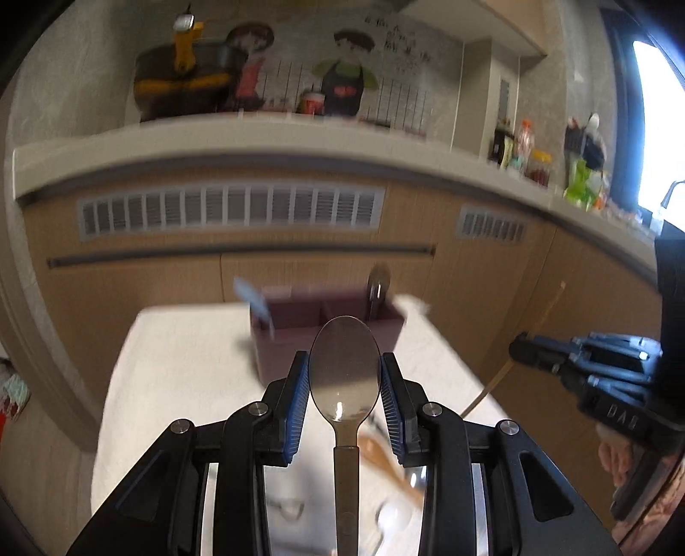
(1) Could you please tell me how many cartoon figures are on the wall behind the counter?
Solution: There are two cartoon figures on the wall.
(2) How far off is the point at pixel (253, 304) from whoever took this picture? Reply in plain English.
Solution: Estimated at 28.1 cm.
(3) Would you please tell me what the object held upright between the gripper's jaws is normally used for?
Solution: It is a spoon, which is normally used for eating, stirring or serving food.
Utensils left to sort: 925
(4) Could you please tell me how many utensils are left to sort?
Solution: There are 925 utensils left to sort.
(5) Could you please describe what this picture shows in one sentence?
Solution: A black gripper holds a spoon upright in a kitchen, in front of a white table with a dark purple divided container and several other utensils on it.
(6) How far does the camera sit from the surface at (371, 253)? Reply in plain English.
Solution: Maybe 51.7 cm.
